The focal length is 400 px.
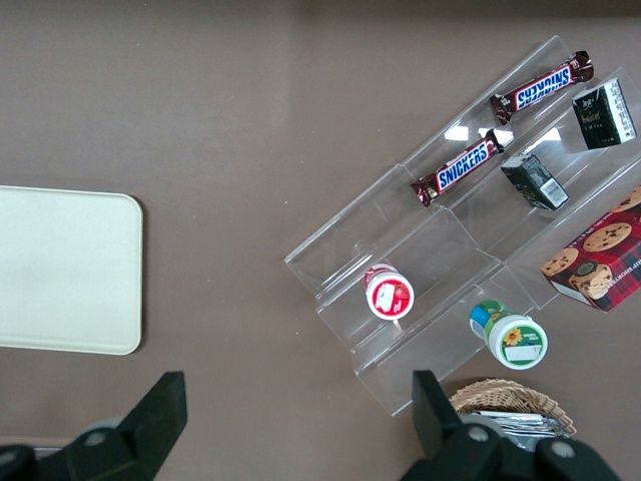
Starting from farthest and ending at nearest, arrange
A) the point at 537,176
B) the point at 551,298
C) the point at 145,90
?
the point at 145,90, the point at 551,298, the point at 537,176

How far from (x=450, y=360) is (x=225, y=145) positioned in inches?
17.40

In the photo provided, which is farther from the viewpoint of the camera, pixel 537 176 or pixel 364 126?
pixel 364 126

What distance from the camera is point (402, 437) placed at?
2.128 ft

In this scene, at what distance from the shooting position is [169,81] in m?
0.591

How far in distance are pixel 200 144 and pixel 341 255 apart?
26.9cm

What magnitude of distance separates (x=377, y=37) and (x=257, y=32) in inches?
6.76

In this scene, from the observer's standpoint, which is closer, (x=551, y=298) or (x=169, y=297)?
(x=551, y=298)

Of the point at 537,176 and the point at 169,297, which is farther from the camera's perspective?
the point at 169,297

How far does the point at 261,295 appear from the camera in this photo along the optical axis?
2.047 ft

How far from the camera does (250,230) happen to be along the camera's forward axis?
613 millimetres

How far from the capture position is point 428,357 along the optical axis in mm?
533

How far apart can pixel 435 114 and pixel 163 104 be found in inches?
15.83

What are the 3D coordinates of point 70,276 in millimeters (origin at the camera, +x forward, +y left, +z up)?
(632, 404, -61)

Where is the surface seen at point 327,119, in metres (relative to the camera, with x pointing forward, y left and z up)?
(0.587, -0.001, 0.174)

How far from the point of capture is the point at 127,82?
594 mm

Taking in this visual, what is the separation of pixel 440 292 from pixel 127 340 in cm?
49.9

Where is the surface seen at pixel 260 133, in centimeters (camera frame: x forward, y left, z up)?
(59.3, 9.8, 15.5)

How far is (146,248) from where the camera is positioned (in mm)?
622

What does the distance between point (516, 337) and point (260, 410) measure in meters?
0.439

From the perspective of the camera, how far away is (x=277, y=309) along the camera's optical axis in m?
0.625

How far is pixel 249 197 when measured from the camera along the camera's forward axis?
60.6 cm

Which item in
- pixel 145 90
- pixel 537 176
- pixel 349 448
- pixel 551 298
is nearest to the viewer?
pixel 537 176
